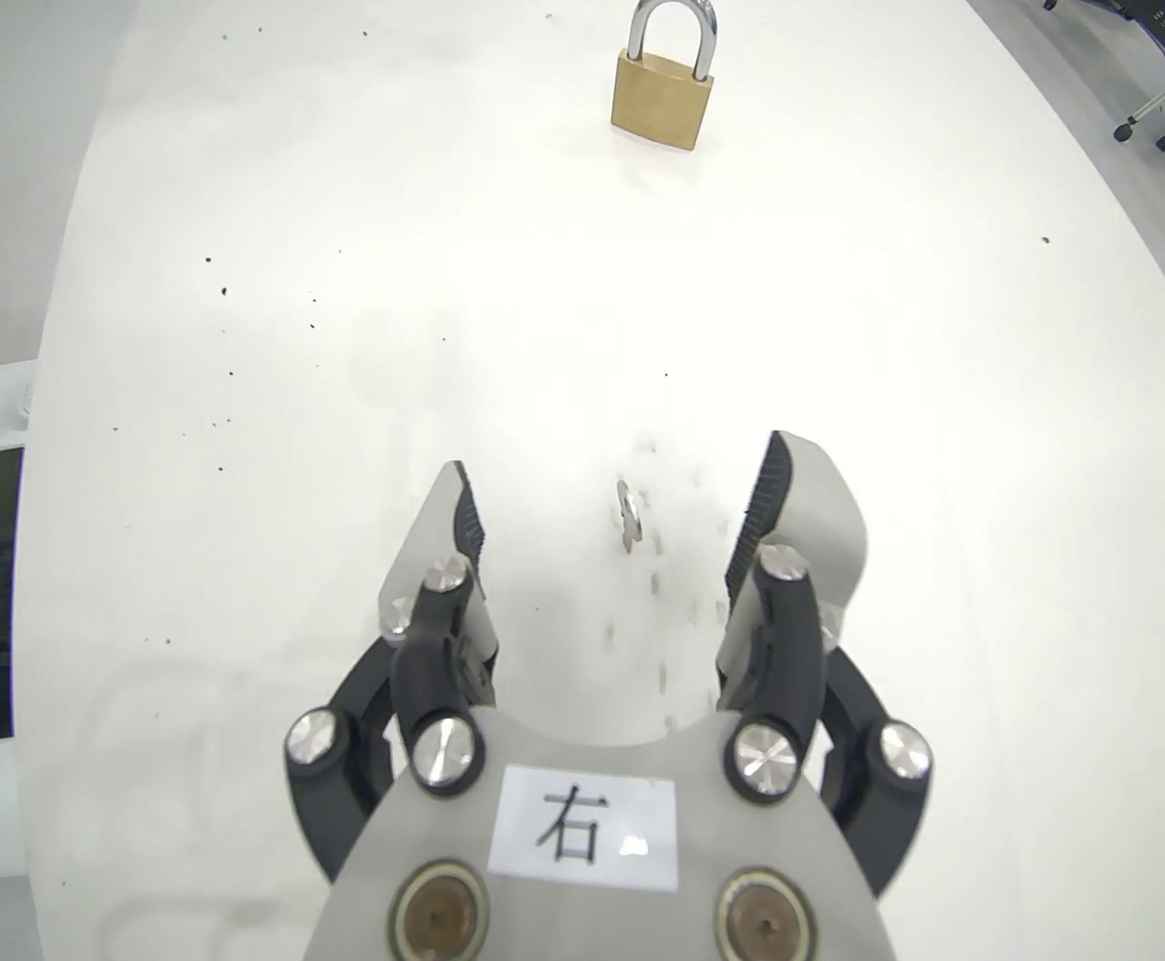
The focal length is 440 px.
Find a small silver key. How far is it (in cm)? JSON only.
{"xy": [628, 526], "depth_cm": 15.4}
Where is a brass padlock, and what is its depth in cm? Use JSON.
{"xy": [662, 107], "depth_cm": 19.9}
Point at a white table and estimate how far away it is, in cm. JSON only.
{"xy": [271, 271], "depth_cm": 18.0}
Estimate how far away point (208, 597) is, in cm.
14.0
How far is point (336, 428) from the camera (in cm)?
16.1
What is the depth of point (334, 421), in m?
0.161
